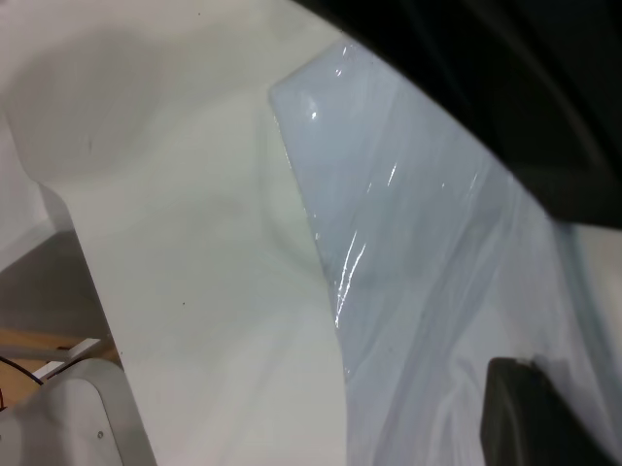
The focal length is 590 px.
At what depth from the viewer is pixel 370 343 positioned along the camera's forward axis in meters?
0.320

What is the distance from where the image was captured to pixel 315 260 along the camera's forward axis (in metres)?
0.344

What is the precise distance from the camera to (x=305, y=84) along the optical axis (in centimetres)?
37.2

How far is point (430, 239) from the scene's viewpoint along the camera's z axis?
31.7cm

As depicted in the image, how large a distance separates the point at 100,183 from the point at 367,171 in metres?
0.196

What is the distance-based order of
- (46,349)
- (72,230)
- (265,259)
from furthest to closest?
(46,349) → (72,230) → (265,259)

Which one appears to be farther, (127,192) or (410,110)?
(127,192)

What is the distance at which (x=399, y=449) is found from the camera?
0.992 ft

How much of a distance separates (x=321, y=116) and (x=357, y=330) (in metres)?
0.132

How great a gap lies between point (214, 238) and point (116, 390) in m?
0.407

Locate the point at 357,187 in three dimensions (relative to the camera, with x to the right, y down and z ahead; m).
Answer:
(0.030, -0.029, 0.342)

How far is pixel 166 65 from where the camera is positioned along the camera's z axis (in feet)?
1.374

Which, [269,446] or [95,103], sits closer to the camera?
[269,446]

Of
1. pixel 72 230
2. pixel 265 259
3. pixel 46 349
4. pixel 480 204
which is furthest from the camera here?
pixel 46 349

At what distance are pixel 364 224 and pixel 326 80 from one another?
0.098 metres

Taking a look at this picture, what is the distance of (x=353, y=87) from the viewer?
0.357 m

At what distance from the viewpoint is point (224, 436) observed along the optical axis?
1.124 ft

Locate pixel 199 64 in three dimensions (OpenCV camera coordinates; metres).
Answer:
(-0.073, -0.119, 0.408)

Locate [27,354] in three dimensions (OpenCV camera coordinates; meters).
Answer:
(-0.545, 0.230, 1.171)

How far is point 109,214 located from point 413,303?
0.220 meters

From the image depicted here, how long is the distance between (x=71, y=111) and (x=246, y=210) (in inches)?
6.85

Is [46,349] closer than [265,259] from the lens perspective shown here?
No

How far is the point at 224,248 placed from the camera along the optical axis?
36.9 cm
